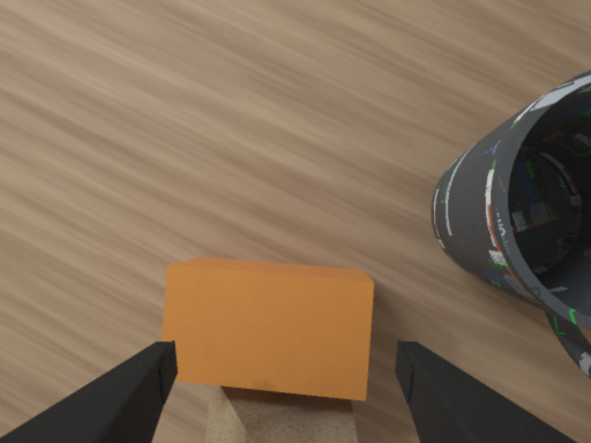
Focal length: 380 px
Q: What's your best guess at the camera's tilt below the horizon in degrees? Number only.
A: 86
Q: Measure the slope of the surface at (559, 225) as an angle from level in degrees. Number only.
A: 0
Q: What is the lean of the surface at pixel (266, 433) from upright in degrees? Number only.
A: 0
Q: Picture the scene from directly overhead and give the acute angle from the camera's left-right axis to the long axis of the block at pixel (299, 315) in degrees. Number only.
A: 4
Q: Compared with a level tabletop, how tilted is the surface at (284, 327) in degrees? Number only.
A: 0
